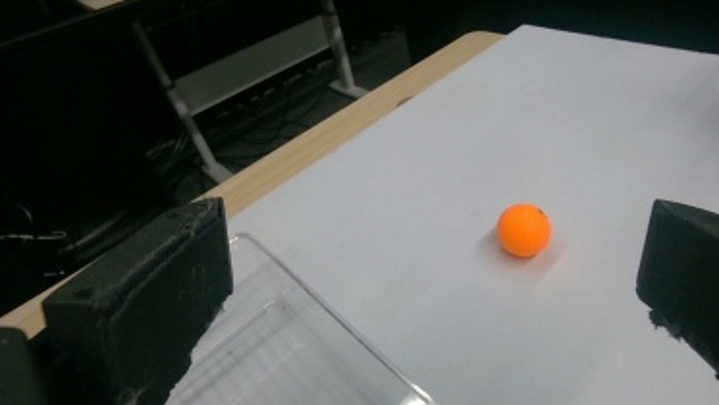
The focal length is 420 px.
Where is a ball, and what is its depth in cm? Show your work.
Pixel: (523, 232)
Edge pixels: (496, 231), (552, 231)
Size in the image = 552 - 496 = 56 px
Actual size: about 4.2 cm
Depth = focal length * actual size / size in the image = 420 * 4.2 / 56 = 31.5 cm
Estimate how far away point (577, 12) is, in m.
0.836
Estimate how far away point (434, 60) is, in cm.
68.7
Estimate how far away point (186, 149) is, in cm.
189.9
